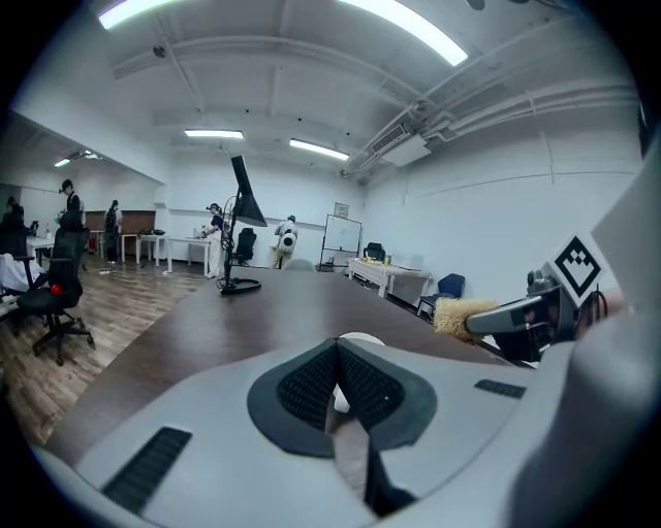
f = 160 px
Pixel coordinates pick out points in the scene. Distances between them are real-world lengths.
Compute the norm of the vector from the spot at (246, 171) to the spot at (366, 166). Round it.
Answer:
387 cm
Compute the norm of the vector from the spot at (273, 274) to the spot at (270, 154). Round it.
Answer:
413 cm
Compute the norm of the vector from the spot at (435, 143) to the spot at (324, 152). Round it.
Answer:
213 cm
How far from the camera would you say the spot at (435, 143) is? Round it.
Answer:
206 cm
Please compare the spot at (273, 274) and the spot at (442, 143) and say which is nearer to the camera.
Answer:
the spot at (273, 274)
